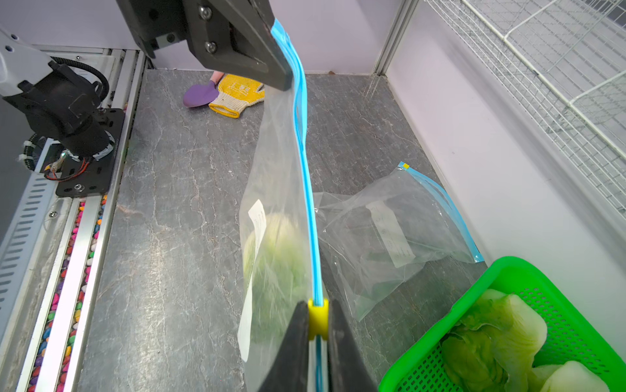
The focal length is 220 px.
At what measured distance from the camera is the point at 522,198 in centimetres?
42.7

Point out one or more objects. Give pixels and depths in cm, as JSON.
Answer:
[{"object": "empty zip-top bag", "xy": [390, 230], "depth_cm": 46.9}, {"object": "yellow glove", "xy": [236, 93], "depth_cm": 56.8}, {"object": "yellow slider", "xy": [317, 318], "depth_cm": 8.4}, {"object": "purple scoop", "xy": [200, 94], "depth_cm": 54.0}]

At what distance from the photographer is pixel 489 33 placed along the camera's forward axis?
0.30 m

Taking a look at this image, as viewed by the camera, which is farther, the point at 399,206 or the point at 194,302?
the point at 399,206

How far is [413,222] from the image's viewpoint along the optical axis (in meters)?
0.49

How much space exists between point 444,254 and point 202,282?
47.0 cm

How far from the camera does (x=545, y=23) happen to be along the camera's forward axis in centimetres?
35.6

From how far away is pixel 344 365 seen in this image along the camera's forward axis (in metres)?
0.06

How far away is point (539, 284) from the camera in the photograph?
36.0 centimetres

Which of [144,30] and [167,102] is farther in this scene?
[167,102]

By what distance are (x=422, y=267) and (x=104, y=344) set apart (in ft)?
1.73

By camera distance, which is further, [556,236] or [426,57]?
[426,57]

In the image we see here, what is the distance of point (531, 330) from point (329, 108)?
0.58 meters

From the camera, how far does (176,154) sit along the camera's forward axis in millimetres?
461

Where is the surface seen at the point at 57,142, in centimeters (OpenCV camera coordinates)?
(-49.7, -8.6, 42.3)

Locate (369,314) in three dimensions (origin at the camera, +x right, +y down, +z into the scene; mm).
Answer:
(96, 201, 381)

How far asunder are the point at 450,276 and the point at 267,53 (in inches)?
19.52

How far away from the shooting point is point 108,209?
1.254 ft
